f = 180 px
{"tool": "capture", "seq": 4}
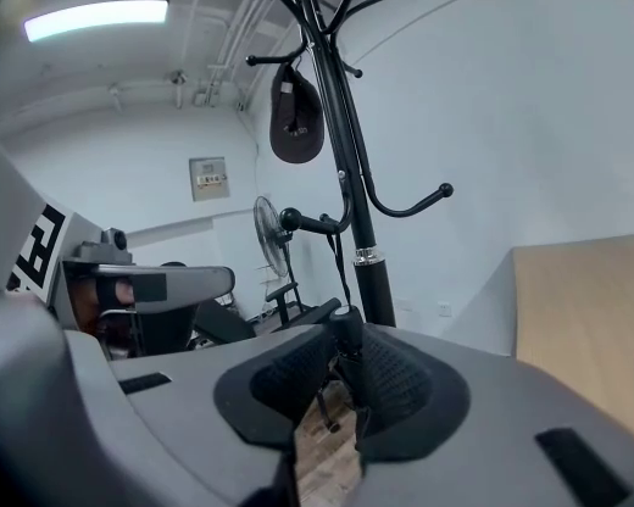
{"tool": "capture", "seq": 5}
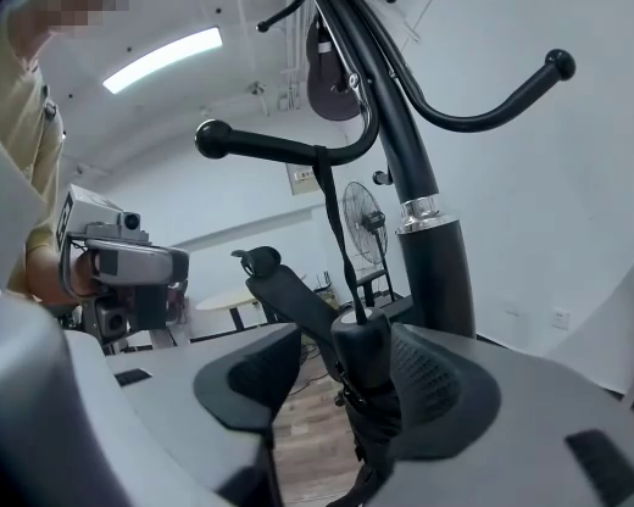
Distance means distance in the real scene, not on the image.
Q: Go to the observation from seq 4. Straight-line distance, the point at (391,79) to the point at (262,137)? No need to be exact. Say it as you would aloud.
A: Two hundred thirty-four centimetres.
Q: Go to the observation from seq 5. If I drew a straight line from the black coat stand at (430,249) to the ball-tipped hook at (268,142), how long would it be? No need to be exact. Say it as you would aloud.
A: Thirteen centimetres.
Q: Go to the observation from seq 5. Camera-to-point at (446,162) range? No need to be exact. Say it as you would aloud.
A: Ninety-five centimetres.
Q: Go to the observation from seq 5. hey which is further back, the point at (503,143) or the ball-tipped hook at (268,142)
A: The point at (503,143).
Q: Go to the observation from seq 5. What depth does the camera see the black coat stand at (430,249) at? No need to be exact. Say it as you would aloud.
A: Eleven centimetres.
